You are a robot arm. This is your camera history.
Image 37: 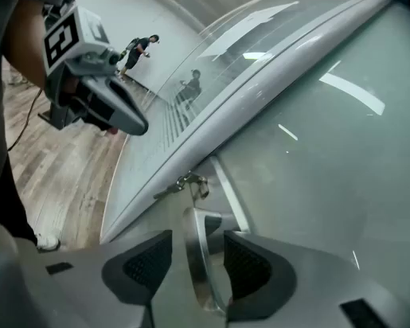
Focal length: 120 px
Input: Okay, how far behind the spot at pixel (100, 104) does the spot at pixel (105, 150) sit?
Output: Around 101.2 centimetres deeper.
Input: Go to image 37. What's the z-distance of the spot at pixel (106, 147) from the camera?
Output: Estimated at 115.1 centimetres.
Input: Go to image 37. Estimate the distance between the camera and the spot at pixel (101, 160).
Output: 105.0 centimetres.
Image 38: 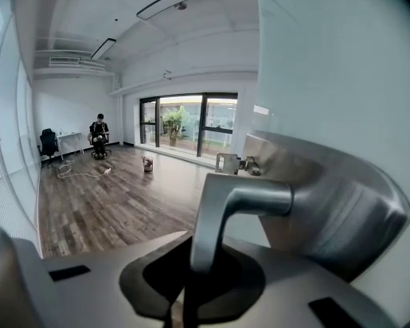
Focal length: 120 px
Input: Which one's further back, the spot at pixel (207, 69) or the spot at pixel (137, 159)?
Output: The more distant is the spot at pixel (137, 159).
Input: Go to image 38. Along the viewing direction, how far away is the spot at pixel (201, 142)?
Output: Somewhere near 335.6 centimetres.
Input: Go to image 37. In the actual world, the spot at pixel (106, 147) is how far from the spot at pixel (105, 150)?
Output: Approximately 4.7 centimetres.
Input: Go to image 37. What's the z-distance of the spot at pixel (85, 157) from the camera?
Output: Roughly 91.4 centimetres from the viewpoint.
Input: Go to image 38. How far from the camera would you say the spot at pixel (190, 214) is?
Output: 141.1 centimetres from the camera.
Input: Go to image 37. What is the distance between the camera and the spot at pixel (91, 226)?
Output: I'd estimate 72.8 centimetres.
